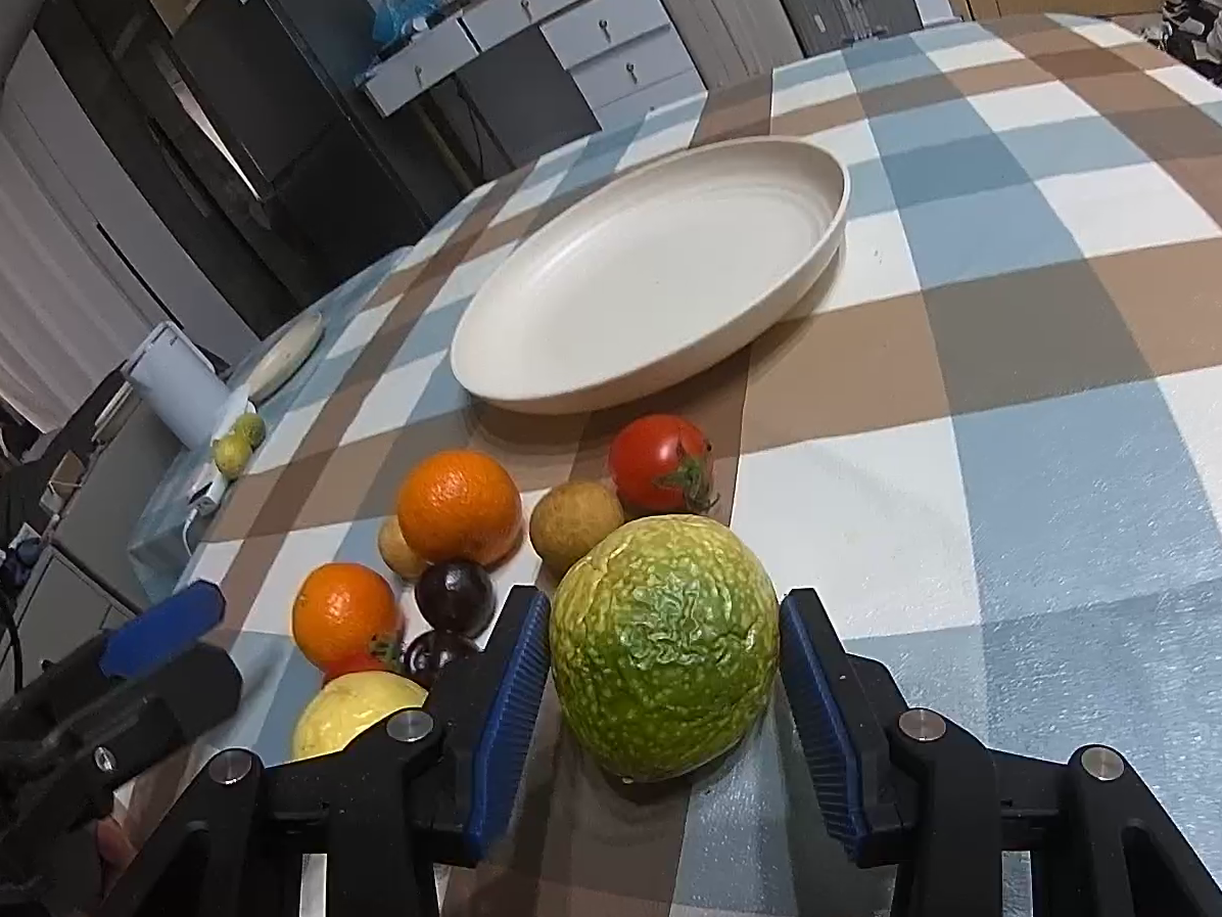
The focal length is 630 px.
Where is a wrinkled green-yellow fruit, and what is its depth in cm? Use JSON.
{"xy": [665, 647], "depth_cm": 9.7}
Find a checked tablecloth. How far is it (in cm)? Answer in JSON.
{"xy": [1094, 463], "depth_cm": 13.3}
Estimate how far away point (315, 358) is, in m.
0.86
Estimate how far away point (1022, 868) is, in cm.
8.2
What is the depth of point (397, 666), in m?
0.17
